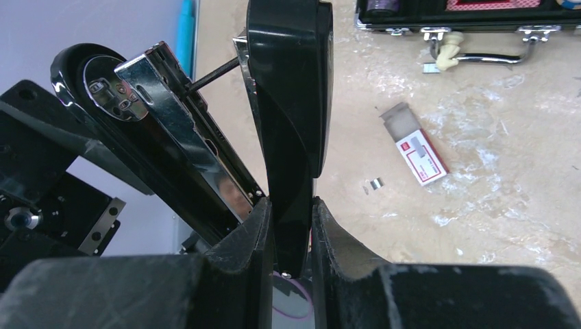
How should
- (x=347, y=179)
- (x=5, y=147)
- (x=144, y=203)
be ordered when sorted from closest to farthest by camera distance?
(x=5, y=147) → (x=347, y=179) → (x=144, y=203)

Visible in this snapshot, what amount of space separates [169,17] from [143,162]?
0.623 meters

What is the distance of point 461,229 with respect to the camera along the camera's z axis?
1.280 feet

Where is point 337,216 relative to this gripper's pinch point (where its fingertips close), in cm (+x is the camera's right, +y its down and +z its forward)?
(7.2, 5.5, 35.2)

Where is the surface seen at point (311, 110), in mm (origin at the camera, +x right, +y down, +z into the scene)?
(5, -19, 100)

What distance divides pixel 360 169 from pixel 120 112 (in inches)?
15.07

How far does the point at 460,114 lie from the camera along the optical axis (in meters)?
0.366

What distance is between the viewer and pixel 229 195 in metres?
0.143

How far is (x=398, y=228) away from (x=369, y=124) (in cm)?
16.0

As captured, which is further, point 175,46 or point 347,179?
point 175,46

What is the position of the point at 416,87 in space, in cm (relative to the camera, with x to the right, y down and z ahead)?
(15.9, -10.7, 39.1)

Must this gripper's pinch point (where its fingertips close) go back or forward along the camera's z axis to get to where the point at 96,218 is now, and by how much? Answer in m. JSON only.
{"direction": "forward", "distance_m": 0.062}

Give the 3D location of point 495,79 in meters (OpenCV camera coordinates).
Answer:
(0.230, -0.102, 0.340)

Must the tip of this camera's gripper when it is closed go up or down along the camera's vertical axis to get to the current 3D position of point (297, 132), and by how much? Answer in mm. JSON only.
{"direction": "up", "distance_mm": 39}

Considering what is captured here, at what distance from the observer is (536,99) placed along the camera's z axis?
1.053 ft

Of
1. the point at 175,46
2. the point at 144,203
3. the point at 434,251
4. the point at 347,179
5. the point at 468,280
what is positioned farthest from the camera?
the point at 144,203

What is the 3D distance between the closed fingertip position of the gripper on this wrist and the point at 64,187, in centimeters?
16.6

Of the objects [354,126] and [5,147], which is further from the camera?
[354,126]

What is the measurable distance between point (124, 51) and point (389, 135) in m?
0.527

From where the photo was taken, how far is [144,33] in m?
0.595

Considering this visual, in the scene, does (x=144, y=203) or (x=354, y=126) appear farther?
(x=144, y=203)

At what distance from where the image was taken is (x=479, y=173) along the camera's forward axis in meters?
0.366

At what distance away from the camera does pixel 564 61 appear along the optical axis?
0.994ft

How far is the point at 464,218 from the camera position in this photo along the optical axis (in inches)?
15.18

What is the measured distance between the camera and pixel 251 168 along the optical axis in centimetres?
59.7

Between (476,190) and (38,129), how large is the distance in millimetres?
432

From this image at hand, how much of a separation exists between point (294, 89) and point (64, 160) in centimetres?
18.0
